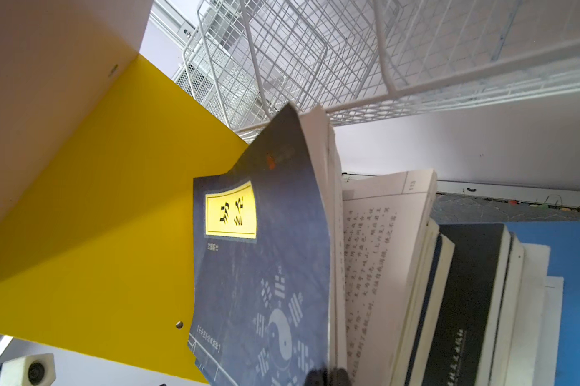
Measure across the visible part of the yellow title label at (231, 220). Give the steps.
Real size ≈ 2.7 cm
Edge pixels: (231, 190), (231, 237)
Size in pixels = 237 − 190 = 47 px
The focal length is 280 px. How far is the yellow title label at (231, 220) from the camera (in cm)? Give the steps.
Distance from the camera = focal length × real size / size in pixels = 280 × 2.7 / 47 = 16.1 cm
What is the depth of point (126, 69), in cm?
21.1
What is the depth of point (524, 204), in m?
0.374
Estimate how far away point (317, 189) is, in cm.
10.0
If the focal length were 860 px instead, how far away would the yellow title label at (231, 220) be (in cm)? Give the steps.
Distance from the camera = focal length × real size / size in pixels = 860 × 2.7 / 47 = 49.4 cm
